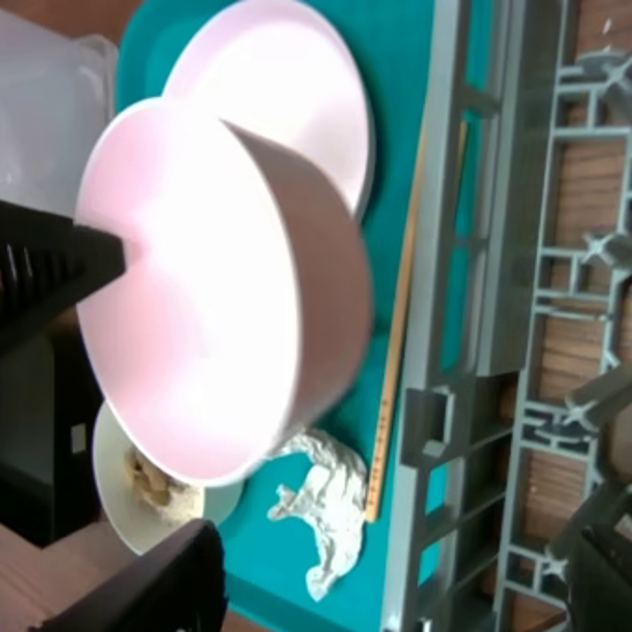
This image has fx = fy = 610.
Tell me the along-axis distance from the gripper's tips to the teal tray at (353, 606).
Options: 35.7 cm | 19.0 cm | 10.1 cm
19.0 cm
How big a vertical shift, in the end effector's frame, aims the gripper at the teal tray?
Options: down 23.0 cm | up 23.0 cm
down 23.0 cm
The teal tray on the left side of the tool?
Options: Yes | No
Yes
